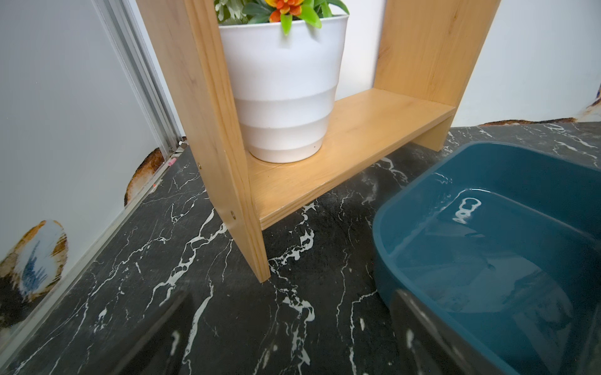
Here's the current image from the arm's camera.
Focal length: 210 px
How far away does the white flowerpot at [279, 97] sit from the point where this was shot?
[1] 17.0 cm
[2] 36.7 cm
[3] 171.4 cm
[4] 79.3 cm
[1] 17.0 cm
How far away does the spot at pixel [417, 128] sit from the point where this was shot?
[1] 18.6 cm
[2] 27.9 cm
[2] 27.9 cm
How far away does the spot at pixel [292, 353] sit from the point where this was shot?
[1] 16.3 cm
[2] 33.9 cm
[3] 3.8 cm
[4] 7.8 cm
[1] 16.3 cm
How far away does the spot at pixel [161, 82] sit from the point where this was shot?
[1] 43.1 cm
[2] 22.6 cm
[1] 43.1 cm
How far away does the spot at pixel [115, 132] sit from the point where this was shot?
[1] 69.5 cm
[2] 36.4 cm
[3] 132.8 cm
[2] 36.4 cm
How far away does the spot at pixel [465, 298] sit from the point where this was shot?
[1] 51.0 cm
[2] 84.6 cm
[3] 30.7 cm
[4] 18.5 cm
[4] 18.5 cm
